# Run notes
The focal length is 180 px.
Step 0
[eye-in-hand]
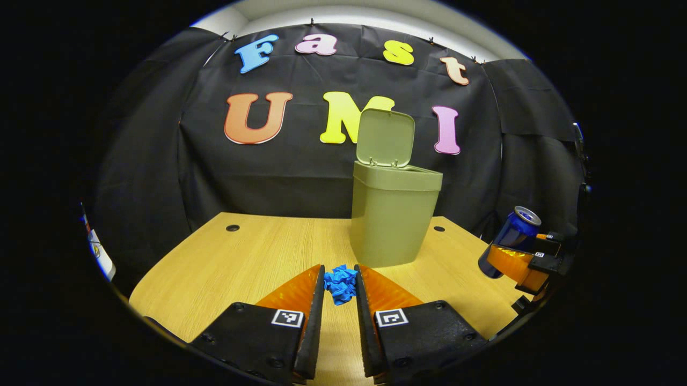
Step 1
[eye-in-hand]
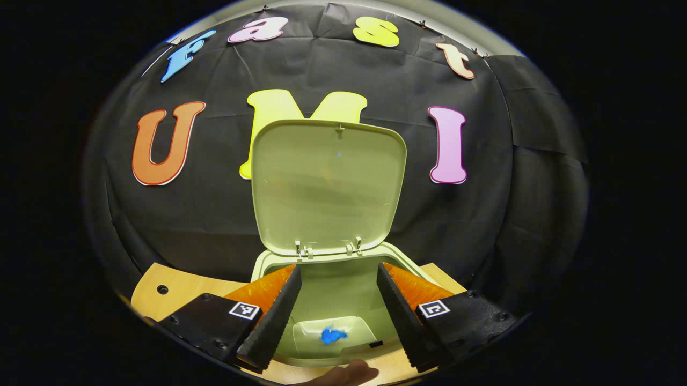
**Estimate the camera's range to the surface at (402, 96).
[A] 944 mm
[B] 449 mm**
B

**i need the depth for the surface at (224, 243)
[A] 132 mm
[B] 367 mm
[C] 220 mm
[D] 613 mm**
B

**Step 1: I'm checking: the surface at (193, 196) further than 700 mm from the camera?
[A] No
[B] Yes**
A

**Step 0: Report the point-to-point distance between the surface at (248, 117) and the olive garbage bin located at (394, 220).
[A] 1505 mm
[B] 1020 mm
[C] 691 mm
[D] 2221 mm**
C

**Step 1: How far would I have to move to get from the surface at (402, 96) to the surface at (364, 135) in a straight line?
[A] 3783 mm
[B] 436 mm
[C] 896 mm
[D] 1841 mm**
B

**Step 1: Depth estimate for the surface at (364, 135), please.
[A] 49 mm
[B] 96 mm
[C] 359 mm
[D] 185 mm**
D

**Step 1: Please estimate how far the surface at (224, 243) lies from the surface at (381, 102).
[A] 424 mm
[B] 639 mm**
B

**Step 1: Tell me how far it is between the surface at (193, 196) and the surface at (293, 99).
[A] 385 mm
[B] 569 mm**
A

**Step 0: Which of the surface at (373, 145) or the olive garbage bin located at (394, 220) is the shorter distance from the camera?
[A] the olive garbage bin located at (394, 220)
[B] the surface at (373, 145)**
A

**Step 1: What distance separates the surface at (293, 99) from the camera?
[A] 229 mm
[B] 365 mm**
B

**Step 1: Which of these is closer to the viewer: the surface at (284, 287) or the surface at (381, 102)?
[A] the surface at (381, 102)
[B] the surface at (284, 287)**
B

